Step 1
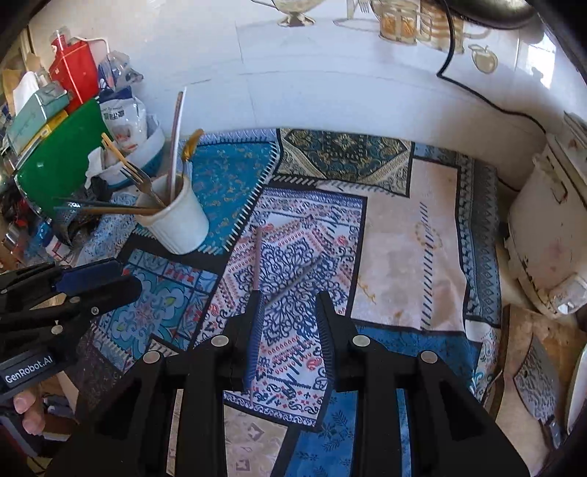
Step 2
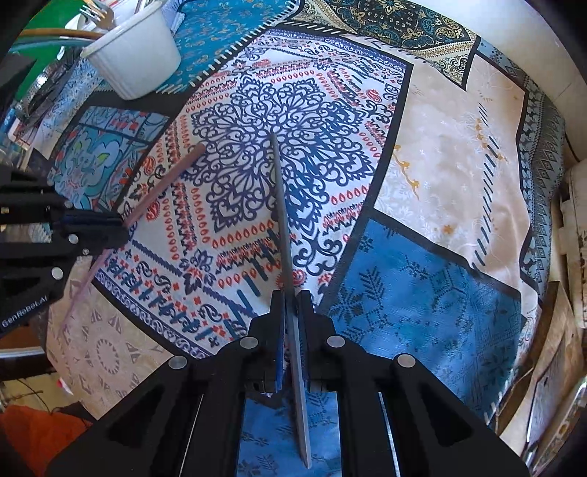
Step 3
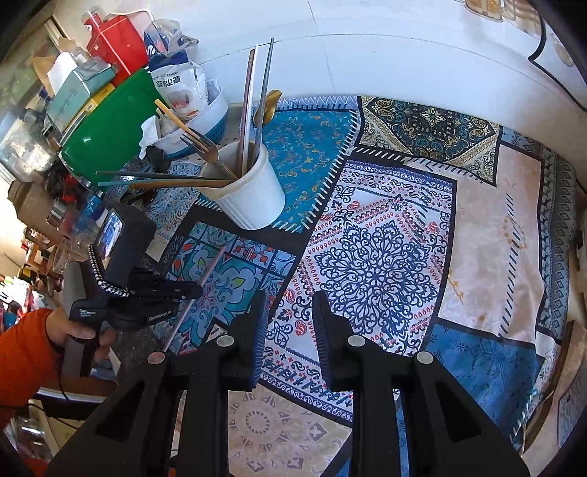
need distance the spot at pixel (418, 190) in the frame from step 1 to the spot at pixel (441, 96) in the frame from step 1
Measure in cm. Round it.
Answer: 17 centimetres.
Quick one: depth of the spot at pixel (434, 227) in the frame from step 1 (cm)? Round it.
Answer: 30 centimetres.
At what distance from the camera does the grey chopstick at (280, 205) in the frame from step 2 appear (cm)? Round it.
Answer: 13 centimetres.
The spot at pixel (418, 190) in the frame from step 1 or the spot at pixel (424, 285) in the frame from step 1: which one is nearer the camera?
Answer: The spot at pixel (424, 285) in the frame from step 1.
